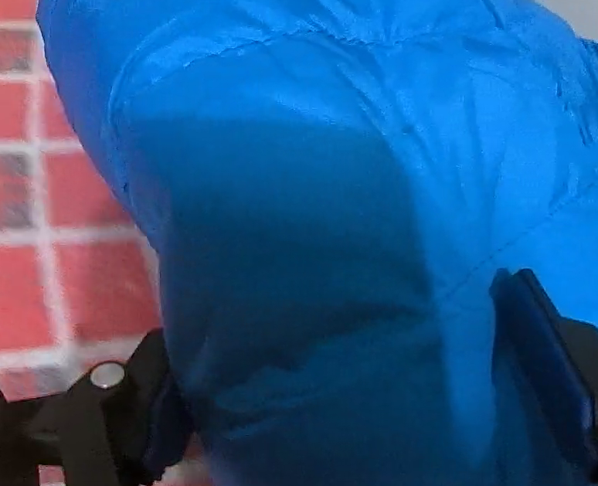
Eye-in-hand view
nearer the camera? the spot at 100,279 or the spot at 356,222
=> the spot at 356,222
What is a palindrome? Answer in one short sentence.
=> A palindrome is a word or phrase that reads the same forwards and backwards.
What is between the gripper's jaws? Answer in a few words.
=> Puffy, stitched fabric
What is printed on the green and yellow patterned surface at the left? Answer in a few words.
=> It's red and white, with checks
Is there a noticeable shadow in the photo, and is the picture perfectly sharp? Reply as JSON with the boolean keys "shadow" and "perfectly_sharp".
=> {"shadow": true, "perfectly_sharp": false}
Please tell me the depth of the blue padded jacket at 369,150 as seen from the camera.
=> 105mm
